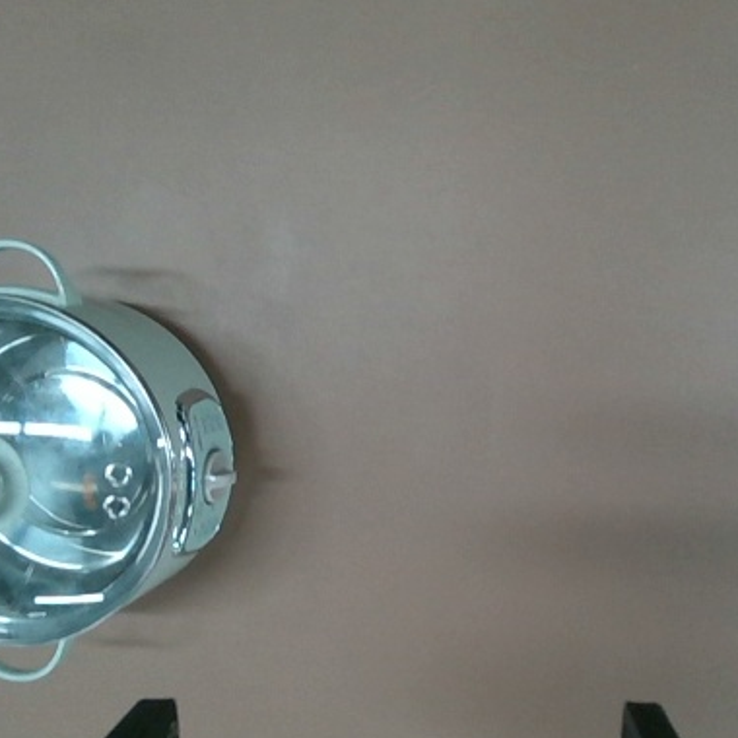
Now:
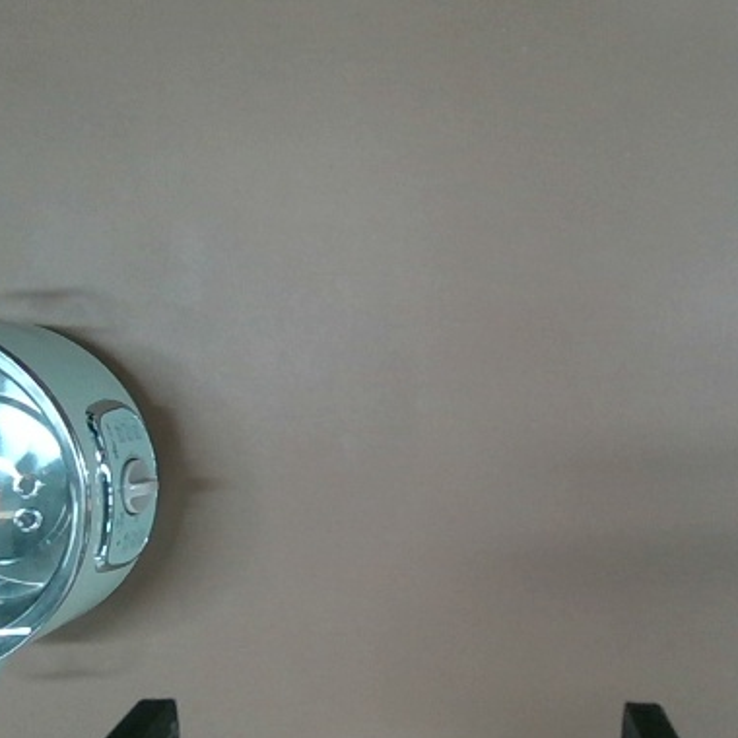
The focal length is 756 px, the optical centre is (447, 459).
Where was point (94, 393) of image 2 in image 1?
[182, 381]
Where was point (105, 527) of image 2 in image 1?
[185, 512]
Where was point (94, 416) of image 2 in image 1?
[183, 407]
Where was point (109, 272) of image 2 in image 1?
[199, 257]
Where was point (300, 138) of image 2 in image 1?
[400, 139]
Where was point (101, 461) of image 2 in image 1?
[187, 449]
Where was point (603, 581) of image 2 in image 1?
[654, 604]
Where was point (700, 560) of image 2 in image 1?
out of view
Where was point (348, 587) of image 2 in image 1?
[405, 586]
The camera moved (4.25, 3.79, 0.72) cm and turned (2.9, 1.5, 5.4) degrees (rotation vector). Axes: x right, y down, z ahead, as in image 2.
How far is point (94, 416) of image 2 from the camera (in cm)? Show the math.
Same point in image 1: (183, 407)
Lens distortion: small
Corrected for the turn = (183, 407) rotated by (-2.9, -1.5, -5.4) degrees = (159, 471)
Disparity in x = 159 - 94 = 65 px
Pixels from centre = 159 - 447 = -288 px
Depth = (focal length × move right - pixels from centre × move ahead) / disparity = (756 × 4.25 - (-288) × 0.72) / 65 = (3213 - (-207.36)) / 65 = 3420.36 / 65 = 52.6 cm
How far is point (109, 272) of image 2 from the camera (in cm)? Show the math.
Same point in image 1: (199, 257)
Lens distortion: small
Corrected for the turn = (199, 257) rotated by (-2.9, -1.5, -5.4) degrees = (164, 321)
Disparity in x = 164 - 109 = 55 px
Pixels from centre = 164 - 447 = -283 px
Depth = (focal length × move right - pixels from centre × move ahead) / disparity = (756 × 4.25 - (-283) × 0.72) / 55 = (3213 - (-203.76)) / 55 = 3416.76 / 55 = 62.1 cm
